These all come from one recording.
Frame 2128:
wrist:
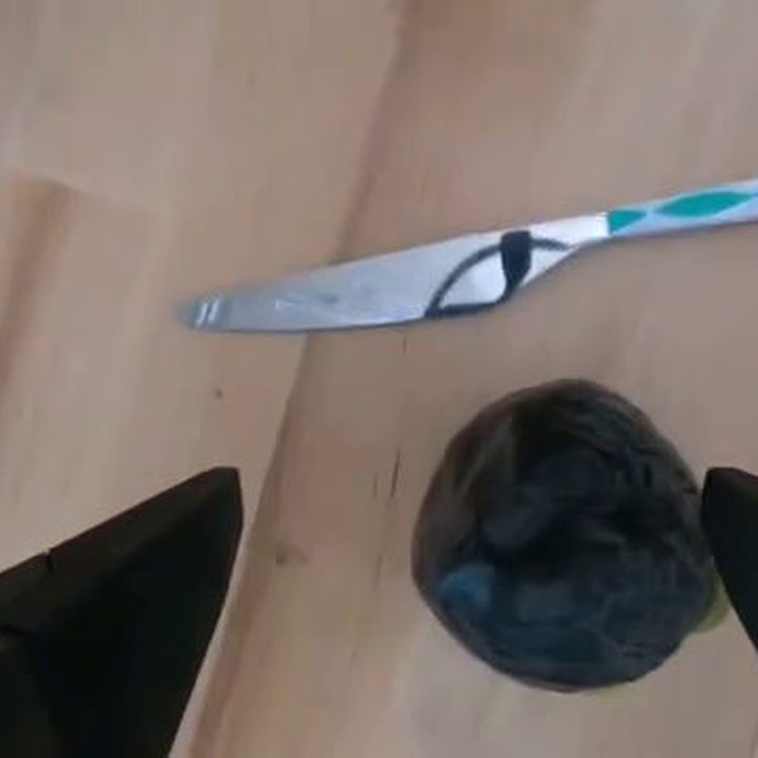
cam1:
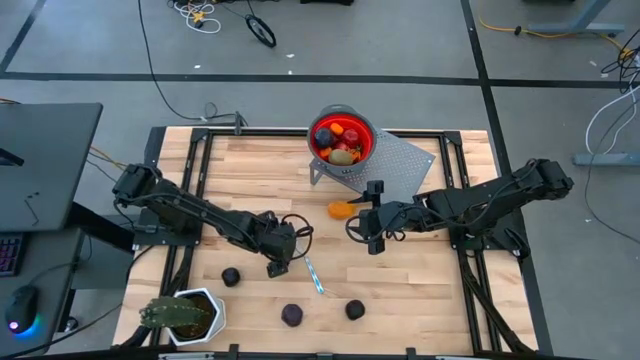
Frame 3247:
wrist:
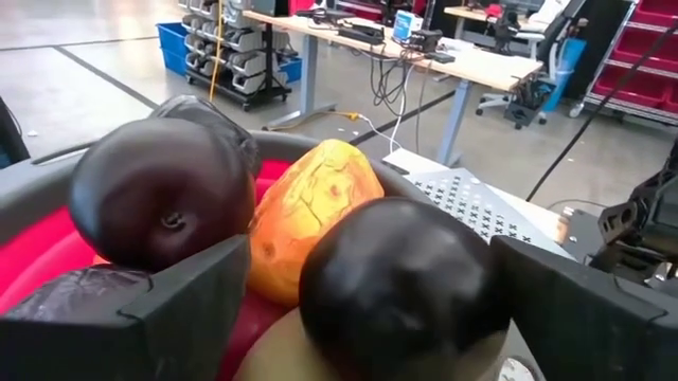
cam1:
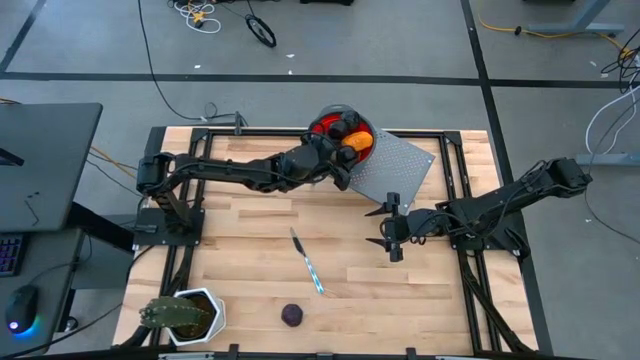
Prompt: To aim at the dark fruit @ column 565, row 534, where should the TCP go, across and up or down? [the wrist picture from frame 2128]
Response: Getting the TCP in line with the dark fruit @ column 565, row 534 takes 1.6 centimeters to the right and 1.0 centimeters down.

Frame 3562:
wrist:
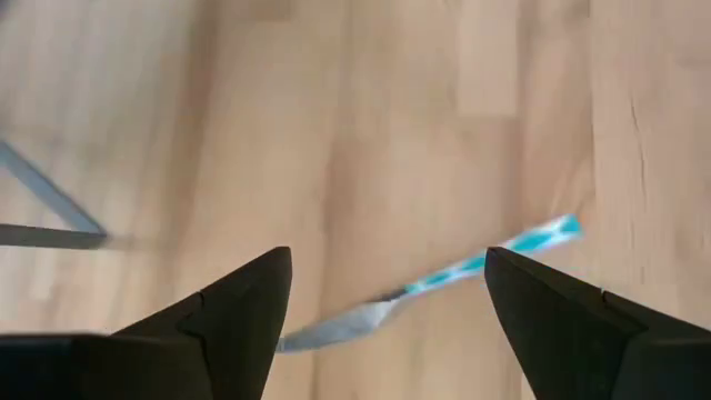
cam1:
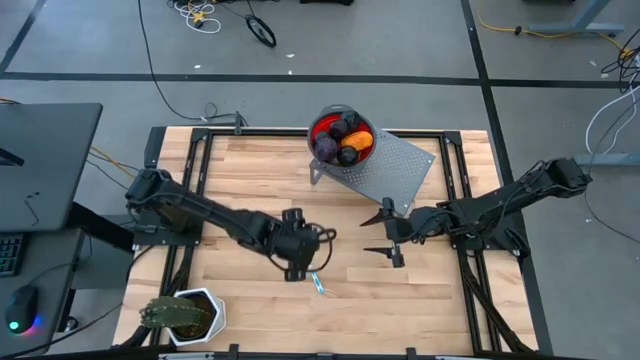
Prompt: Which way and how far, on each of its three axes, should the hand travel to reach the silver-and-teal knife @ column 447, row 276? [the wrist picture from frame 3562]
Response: To touch the silver-and-teal knife @ column 447, row 276, the robot must shift its gripper 4.9 centimeters to the right, 7.3 centimeters down and 11.4 centimeters forward.

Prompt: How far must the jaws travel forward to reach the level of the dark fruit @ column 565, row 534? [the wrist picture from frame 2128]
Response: In the gripper's forward direction, the gap from the tips to the dark fruit @ column 565, row 534 measures 0.7 centimeters.

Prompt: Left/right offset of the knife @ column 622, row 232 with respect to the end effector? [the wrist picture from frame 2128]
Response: The arm's lateral step to align the jaws with the knife @ column 622, row 232 is 4.0 centimeters to the right.

